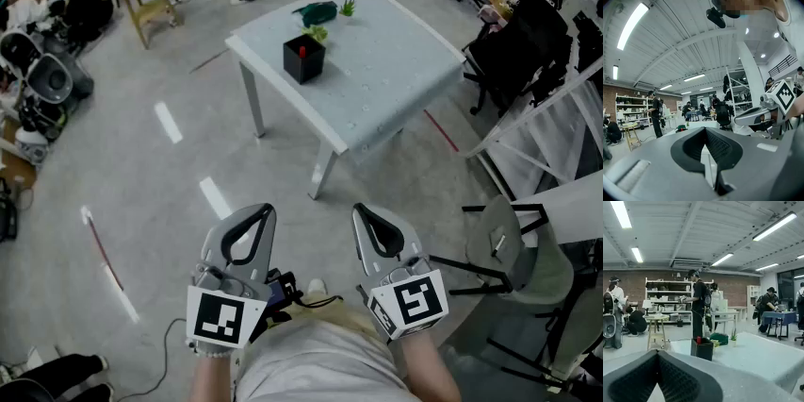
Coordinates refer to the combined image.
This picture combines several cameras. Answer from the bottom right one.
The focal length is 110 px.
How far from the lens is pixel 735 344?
31.75 inches

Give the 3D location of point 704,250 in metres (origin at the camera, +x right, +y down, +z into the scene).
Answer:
(0.103, -1.746, 3.740)

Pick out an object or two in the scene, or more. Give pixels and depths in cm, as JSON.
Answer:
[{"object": "holder", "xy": [701, 348], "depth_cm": 52.1}]

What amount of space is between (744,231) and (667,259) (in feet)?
8.962

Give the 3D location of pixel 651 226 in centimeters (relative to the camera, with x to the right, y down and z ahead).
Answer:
(-108.9, -180.5, 211.2)

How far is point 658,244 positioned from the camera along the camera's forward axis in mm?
3013

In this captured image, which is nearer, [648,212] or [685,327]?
[648,212]

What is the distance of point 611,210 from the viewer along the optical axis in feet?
4.083

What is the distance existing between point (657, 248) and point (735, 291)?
3.902 metres

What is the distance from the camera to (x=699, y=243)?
129.47 inches

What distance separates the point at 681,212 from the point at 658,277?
2956mm

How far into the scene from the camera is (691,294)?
4632 mm

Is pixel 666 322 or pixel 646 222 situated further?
pixel 666 322

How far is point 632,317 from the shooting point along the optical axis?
2491 millimetres

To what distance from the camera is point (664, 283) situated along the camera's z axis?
4.256 m

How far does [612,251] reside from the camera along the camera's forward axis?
2716mm

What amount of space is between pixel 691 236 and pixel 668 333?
2910 mm

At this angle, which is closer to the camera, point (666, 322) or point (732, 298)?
point (666, 322)
